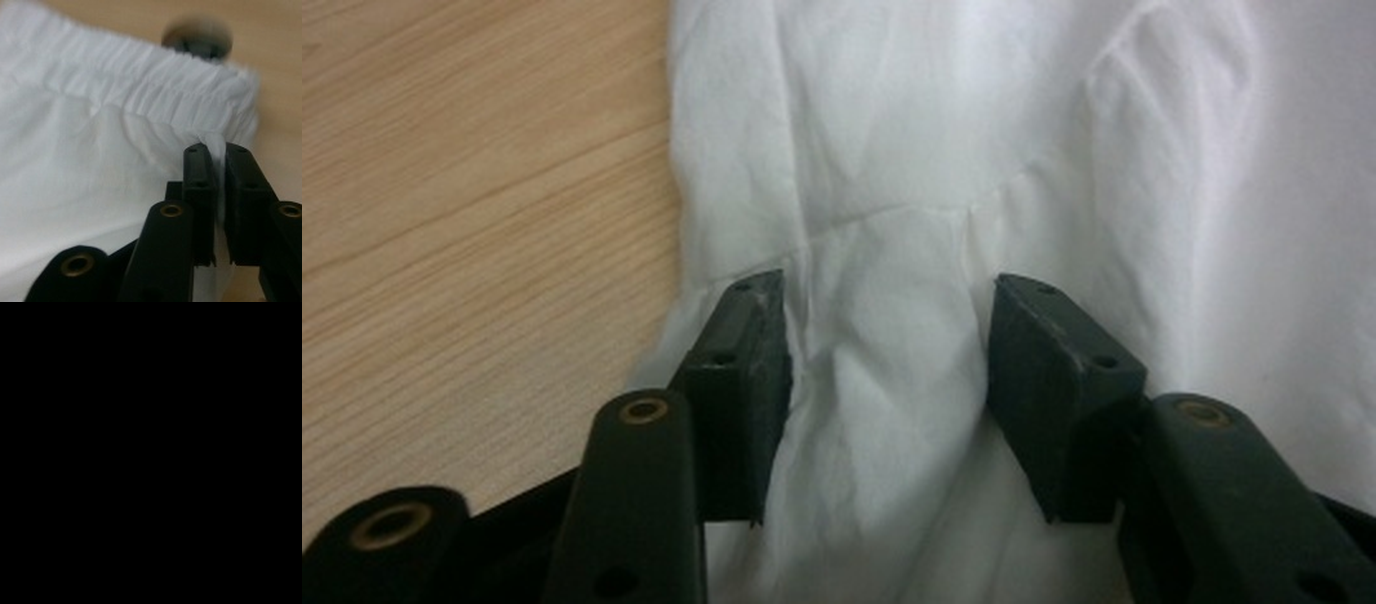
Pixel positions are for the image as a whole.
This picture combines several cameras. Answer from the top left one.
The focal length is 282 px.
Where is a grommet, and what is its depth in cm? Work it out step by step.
Position in the image: (198, 34)
Endpoints: (168, 26), (231, 46)
Apparent span = √((231 - 168)² + (46 - 26)²) = 66 px
Real span ≈ 4.9 cm
Depth = focal length · real span / apparent span = 282 · 4.9 / 66 = 20.9 cm
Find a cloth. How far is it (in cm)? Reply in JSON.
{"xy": [44, 160], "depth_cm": 14.2}
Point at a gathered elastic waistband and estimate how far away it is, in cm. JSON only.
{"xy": [126, 71], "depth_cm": 16.4}
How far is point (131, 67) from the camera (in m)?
0.165
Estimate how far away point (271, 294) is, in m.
0.069
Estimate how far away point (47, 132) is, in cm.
15.3
